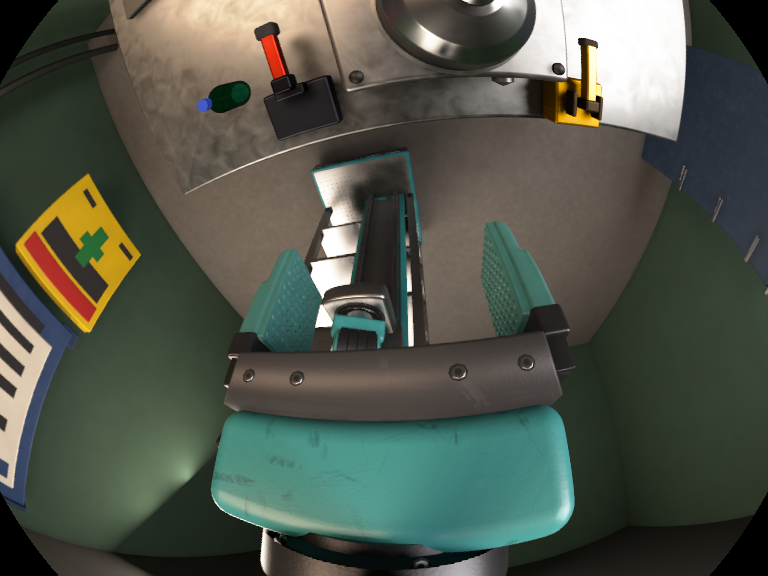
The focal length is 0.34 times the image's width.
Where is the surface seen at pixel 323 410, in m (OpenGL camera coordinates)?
(-0.015, -0.031, -0.060)

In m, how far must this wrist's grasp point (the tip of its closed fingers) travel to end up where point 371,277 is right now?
0.875

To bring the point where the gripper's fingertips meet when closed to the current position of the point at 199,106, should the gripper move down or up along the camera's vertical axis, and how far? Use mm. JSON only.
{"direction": "up", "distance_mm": 352}

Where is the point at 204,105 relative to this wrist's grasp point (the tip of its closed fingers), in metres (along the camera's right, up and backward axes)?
(-0.362, 0.351, -0.213)

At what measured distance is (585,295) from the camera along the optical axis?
2.199m

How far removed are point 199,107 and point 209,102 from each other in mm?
24

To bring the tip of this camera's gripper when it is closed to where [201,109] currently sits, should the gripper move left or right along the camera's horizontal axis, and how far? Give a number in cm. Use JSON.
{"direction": "left", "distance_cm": 37.2}

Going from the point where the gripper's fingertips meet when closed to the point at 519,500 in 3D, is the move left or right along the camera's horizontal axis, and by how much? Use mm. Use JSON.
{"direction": "right", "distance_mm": 23}

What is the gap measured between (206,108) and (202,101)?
0.019 metres

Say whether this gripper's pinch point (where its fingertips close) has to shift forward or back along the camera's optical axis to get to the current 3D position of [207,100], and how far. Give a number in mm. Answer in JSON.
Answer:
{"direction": "forward", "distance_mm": 211}

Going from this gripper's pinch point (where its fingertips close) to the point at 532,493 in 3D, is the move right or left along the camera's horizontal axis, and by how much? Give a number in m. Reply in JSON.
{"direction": "right", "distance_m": 0.026}

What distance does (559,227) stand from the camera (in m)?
1.653

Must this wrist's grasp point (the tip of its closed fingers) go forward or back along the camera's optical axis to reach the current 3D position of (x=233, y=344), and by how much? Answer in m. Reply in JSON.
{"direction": "back", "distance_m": 0.044}

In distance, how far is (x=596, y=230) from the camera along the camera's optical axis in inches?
63.75

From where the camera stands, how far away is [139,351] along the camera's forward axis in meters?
1.326

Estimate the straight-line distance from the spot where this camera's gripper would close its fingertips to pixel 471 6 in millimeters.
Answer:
326

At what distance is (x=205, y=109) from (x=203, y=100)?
0.068 feet

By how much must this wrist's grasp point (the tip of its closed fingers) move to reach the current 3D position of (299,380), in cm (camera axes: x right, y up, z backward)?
(-2.8, -3.8, 6.4)

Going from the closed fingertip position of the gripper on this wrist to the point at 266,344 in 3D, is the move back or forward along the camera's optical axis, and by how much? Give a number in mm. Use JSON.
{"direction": "back", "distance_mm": 37}

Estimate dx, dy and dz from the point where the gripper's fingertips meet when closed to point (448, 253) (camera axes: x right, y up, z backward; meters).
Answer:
(0.481, 0.248, -1.791)
